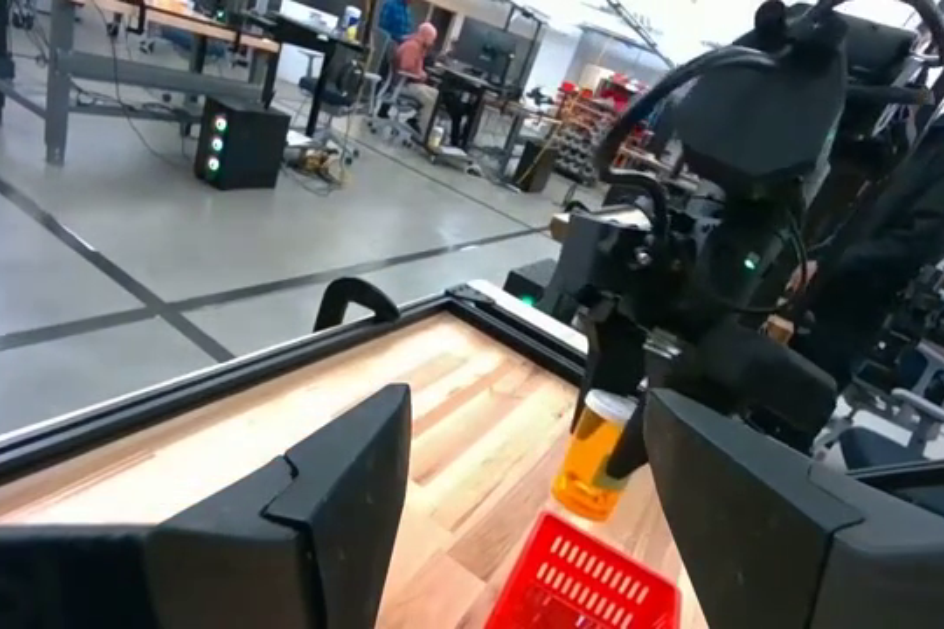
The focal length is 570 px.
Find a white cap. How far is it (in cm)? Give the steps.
Location: (610, 404)
Edge pixels: (587, 399), (631, 414)
Apparent size = sqrt((631 - 587)^2 + (414 - 399)^2) = 46 px
Real size: about 2.7 cm
Distance from the camera = focal length * real size / apparent size = 570 * 2.7 / 46 = 33.5 cm
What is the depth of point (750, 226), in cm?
28.9
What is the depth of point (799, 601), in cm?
6.4
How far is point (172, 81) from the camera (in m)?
3.337
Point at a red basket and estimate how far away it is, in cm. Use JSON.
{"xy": [576, 586], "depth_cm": 42.2}
